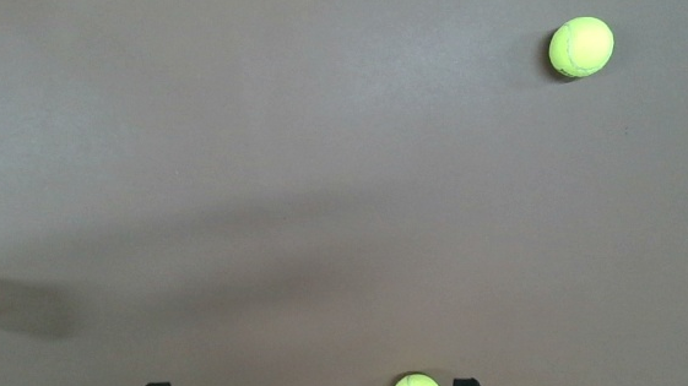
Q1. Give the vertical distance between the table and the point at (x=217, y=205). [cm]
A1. 0.0 centimeters

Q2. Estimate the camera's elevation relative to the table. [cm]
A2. 60.8 centimeters

